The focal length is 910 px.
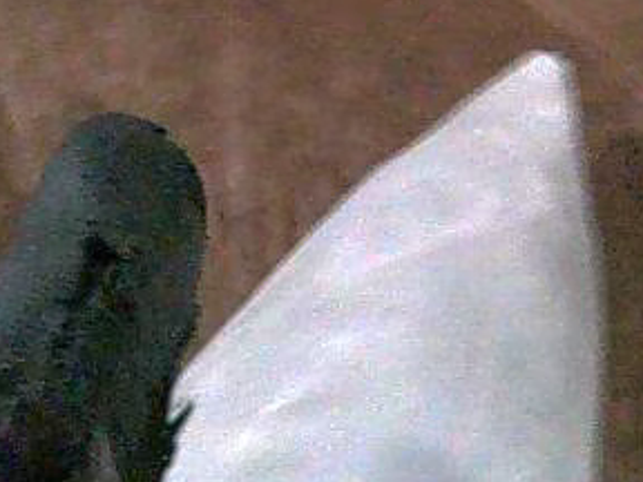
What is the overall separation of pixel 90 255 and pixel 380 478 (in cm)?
16.0

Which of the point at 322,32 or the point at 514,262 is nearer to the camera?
the point at 514,262

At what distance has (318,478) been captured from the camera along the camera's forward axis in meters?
0.22

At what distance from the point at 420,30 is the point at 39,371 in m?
0.35

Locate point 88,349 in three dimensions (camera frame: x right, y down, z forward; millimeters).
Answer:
(-16, 7, 66)

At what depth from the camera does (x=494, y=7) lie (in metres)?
0.37

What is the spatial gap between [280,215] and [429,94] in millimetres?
128

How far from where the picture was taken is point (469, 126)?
0.978ft

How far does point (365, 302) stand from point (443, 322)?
0.079ft

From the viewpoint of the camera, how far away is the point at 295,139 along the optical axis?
0.46 m

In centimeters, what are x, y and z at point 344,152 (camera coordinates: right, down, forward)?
(1.1, -4.2, 43.7)

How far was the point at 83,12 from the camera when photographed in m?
0.55

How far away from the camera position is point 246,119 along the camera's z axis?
1.584 ft

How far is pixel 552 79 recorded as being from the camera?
0.998 feet

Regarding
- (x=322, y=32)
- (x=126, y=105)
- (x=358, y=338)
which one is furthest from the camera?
(x=126, y=105)

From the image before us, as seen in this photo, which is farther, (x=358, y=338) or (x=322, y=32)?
(x=322, y=32)

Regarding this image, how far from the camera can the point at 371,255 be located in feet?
0.90

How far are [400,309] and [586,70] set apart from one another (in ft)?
0.48

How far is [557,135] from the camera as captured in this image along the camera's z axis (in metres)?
0.29

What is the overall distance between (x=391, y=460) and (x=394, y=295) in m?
0.05

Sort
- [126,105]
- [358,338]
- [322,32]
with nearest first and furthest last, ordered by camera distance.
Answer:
[358,338] < [322,32] < [126,105]

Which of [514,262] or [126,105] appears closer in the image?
[514,262]

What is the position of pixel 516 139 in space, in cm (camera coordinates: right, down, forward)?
(6.3, -3.3, 28.9)
